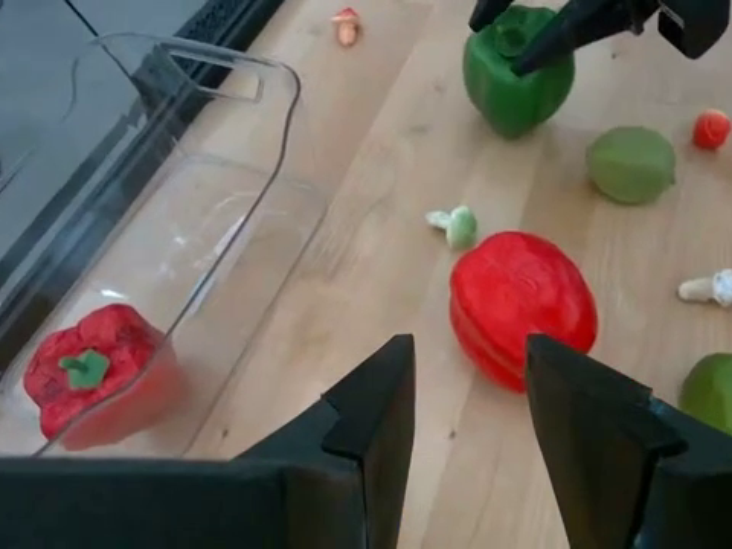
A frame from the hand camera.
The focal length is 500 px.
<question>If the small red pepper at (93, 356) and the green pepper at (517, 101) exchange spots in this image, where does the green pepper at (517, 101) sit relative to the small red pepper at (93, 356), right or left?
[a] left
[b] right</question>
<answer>[a]</answer>
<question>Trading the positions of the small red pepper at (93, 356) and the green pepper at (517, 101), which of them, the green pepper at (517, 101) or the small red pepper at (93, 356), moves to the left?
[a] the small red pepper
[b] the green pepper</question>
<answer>[b]</answer>
